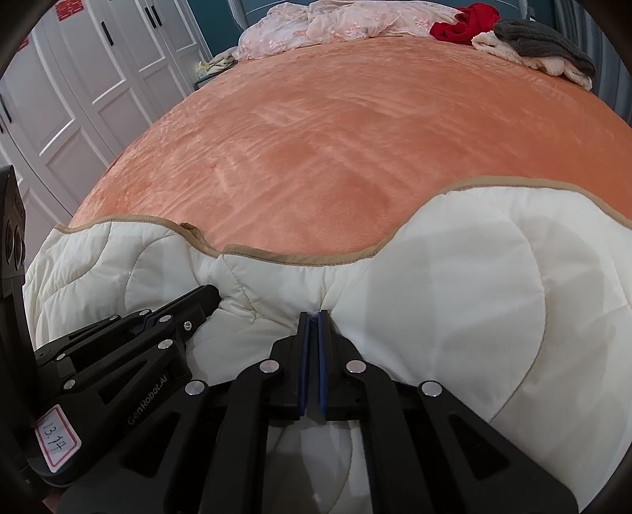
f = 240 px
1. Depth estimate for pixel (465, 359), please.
2.9 in.
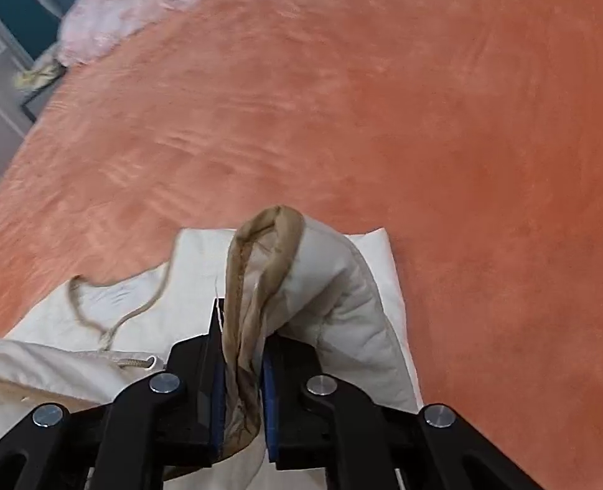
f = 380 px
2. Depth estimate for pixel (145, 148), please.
22.1 in.
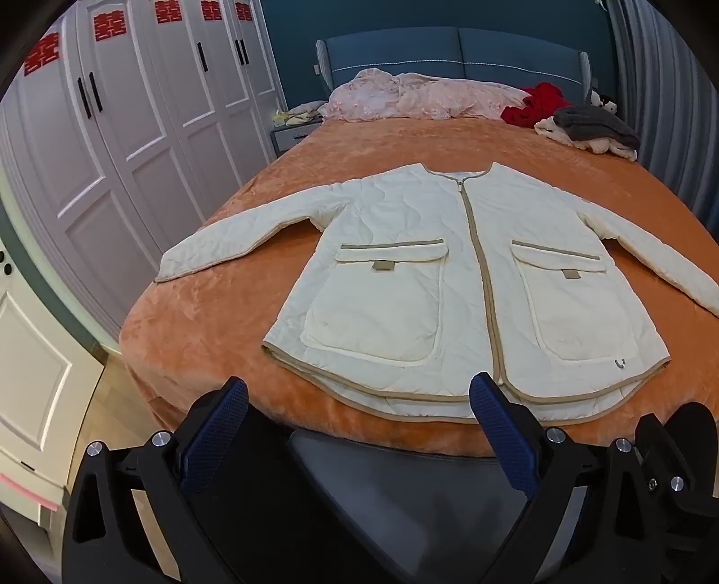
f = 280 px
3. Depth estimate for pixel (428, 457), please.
9.8 in.
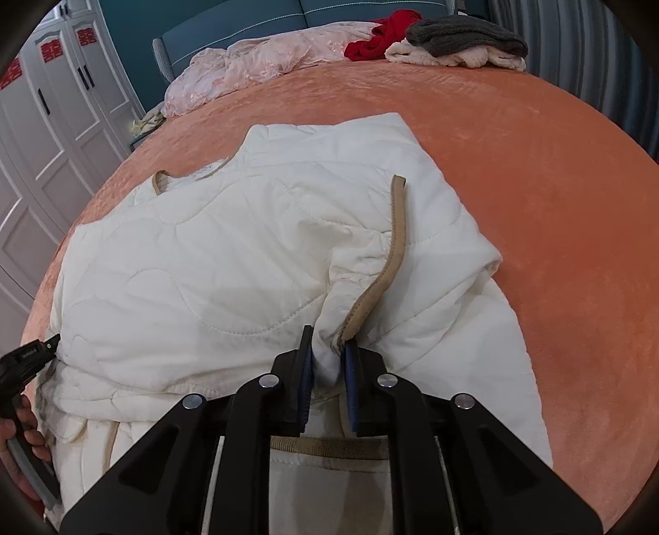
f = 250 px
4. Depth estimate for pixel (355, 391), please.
2.9 in.
